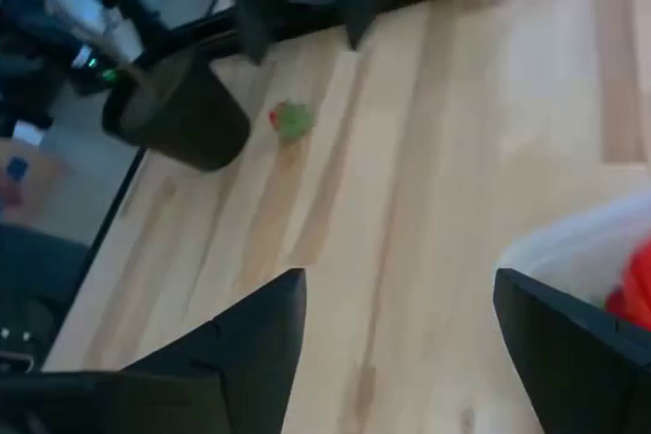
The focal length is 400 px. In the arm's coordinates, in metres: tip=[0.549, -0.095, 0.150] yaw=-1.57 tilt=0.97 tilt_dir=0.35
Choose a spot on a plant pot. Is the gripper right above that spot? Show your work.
Plant pot: pixel (182, 116)
Where the gripper would land: (511, 373)
Gap right in the image ≈ -0.241 m
Gap up in the image ≈ 0.224 m
Image right, in the arm's axes = (cos(yaw), sin(yaw)) = (cos(-1.57), sin(-1.57)) = (0.001, -1.000)
Image up, in the arm's axes = (-sin(yaw), cos(yaw)) = (1.000, 0.001)
Move = gap right × image right + gap up × image up = -0.241 × (0.001, -1.000) + 0.224 × (1.000, 0.001) = (0.224, 0.241) m
Target = tip + move = (0.549, -0.095) + (0.224, 0.241) = (0.773, 0.146) m
Length of the move = √(0.224² + 0.241²) = 0.329 m
Lined up (within 0.02 m)? 0.329 ≥ 0.02, so no
